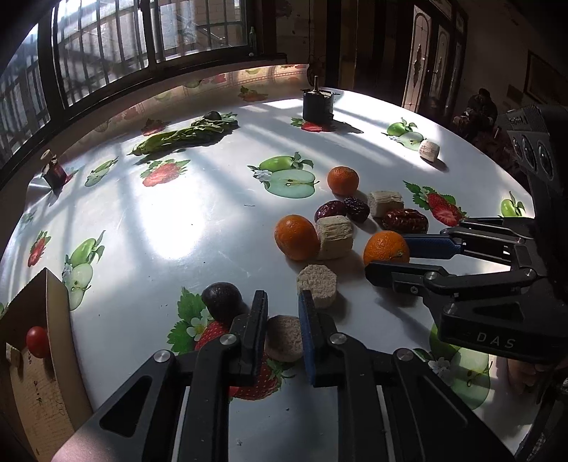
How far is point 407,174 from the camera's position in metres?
0.25

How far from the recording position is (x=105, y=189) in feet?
0.83

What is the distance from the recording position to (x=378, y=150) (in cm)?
29.2

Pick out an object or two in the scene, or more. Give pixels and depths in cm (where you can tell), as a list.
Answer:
- red tomato (37, 341)
- small spool (53, 170)
- table (178, 231): 18.9 cm
- dark metal can (318, 103): 33.1 cm
- dark plum (223, 302): 12.6 cm
- open cardboard box (53, 320)

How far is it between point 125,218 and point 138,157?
17.7cm

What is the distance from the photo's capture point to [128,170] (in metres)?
0.28

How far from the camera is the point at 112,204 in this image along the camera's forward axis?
22.5 centimetres

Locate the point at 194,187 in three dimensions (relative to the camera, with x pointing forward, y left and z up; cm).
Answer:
(23.2, 10.2, 6.0)

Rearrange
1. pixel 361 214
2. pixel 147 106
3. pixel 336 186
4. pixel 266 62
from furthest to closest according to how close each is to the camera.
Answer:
pixel 266 62, pixel 147 106, pixel 336 186, pixel 361 214

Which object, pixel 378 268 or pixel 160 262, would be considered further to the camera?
pixel 160 262

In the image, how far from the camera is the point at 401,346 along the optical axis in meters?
0.12

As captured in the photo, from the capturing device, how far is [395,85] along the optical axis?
164.6 cm

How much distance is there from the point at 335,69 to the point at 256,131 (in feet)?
3.90

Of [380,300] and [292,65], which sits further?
[292,65]

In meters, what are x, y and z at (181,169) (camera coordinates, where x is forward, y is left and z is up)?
(0.262, 0.138, 0.094)

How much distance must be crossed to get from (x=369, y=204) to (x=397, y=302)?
0.10 metres

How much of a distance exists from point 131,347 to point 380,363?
0.16 metres

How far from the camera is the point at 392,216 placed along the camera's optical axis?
169 mm
